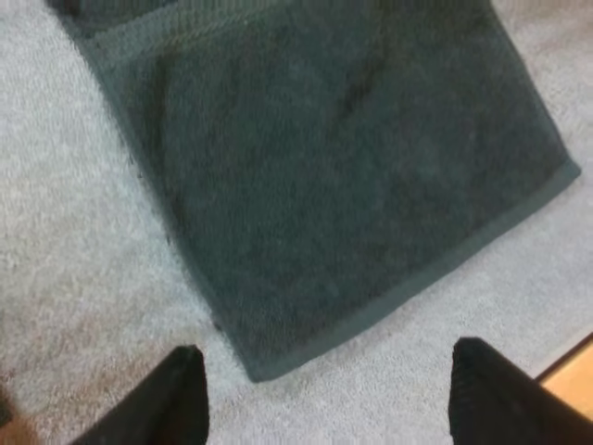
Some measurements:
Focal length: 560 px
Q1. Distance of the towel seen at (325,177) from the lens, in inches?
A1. 14.7 inches.

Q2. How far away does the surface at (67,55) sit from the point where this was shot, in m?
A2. I'd say 0.339 metres.

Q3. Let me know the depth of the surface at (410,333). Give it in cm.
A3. The depth is 37.5 centimetres.

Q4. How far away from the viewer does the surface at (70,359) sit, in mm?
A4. The camera is 316 millimetres from the surface at (70,359).

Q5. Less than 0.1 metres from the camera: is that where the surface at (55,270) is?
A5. No

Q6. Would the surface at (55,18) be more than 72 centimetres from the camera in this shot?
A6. No

